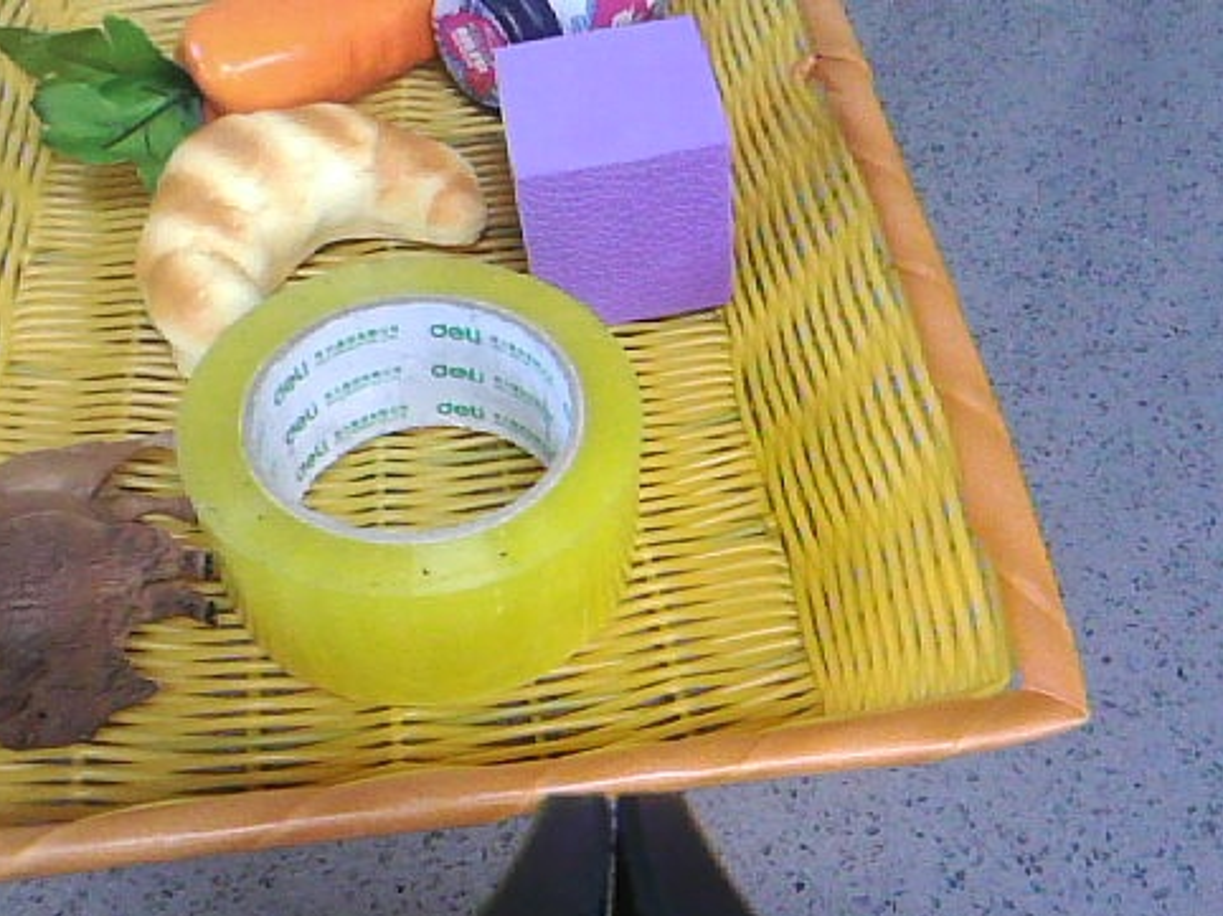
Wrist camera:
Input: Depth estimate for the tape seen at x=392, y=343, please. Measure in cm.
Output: around 33.1 cm
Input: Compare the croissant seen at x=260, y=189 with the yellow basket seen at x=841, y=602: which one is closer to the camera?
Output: the yellow basket
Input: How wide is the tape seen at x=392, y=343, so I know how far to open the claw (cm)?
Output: around 10.4 cm
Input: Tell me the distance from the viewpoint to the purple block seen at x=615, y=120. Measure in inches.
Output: around 13.5 in
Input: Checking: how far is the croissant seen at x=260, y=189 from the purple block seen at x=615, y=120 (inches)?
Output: around 4.1 in
